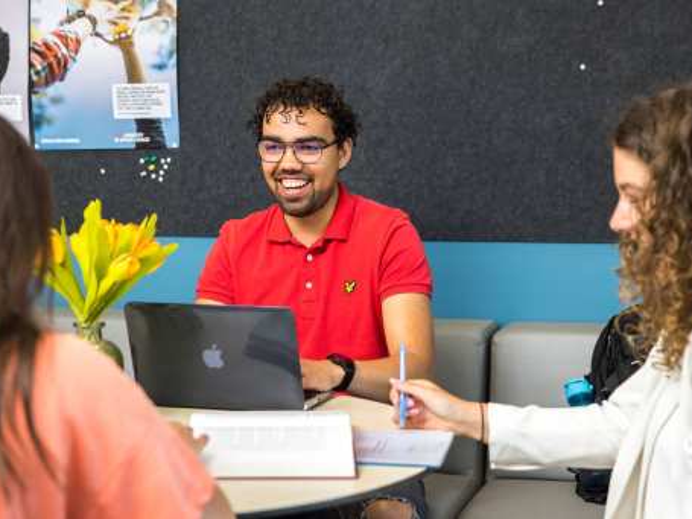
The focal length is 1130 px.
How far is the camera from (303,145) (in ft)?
8.43

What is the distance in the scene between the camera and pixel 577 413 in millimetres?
1866

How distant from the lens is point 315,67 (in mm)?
3089

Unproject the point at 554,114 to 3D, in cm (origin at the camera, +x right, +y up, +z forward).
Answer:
(53, 37, 289)

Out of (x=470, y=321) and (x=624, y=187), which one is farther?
(x=470, y=321)

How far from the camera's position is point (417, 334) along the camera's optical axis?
2.41 m

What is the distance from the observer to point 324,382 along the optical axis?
2.12 metres

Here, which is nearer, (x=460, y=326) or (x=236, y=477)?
(x=236, y=477)

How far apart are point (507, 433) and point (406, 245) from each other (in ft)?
2.40

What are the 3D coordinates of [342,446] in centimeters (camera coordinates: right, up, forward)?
(0, -28, 171)

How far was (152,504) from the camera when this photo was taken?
106cm

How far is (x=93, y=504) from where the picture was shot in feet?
3.45

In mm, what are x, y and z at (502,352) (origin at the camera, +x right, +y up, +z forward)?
(379, -224, 2742)

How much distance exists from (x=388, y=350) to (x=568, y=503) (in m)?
0.52

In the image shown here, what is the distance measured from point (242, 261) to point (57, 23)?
1.17 meters

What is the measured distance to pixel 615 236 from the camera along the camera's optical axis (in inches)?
112

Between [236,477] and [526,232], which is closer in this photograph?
[236,477]

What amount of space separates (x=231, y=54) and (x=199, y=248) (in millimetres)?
558

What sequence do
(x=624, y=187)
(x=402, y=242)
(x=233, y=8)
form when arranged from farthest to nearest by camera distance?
(x=233, y=8) → (x=402, y=242) → (x=624, y=187)

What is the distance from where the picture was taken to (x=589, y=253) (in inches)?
113

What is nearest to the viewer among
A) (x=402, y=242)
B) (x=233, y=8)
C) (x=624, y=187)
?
(x=624, y=187)

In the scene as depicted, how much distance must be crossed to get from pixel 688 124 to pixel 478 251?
1.46 meters

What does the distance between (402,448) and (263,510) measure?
12.2 inches
